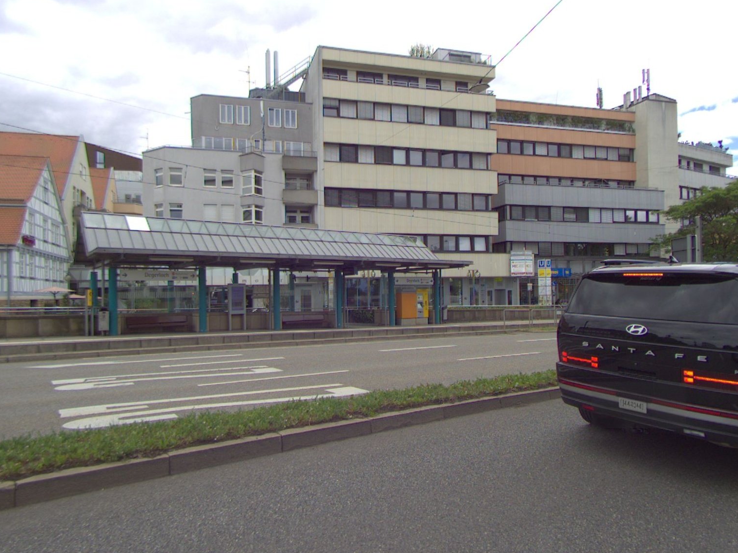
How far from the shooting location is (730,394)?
3568mm

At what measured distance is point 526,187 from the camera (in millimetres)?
53639

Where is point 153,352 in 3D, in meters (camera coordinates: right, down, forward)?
(-6.08, 2.05, 13.15)

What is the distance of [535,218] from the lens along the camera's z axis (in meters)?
53.9

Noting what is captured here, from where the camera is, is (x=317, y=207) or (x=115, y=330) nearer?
(x=115, y=330)

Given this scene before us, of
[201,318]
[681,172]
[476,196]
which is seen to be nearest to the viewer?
[201,318]

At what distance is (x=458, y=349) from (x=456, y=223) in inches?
1330

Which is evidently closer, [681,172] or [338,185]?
[338,185]

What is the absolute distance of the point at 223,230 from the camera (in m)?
22.3

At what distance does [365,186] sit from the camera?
141ft

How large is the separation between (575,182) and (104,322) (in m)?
59.1

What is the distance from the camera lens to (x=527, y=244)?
5383cm

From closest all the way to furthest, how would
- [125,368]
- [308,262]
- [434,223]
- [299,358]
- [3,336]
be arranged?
[125,368] → [299,358] → [3,336] → [308,262] → [434,223]

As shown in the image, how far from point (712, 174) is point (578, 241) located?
2373 cm

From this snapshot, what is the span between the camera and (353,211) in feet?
140

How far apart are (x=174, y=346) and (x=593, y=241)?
61524 mm

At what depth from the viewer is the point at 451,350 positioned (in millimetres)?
12948

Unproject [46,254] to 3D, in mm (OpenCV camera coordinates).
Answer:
(-24378, -1589, 34748)

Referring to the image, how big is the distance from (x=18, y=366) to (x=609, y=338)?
12.1 meters

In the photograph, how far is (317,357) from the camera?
11.7 metres

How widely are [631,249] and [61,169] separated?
61518mm

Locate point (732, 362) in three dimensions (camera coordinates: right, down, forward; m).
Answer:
(2.46, 0.56, 3.44)

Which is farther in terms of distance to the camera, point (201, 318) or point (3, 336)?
point (201, 318)
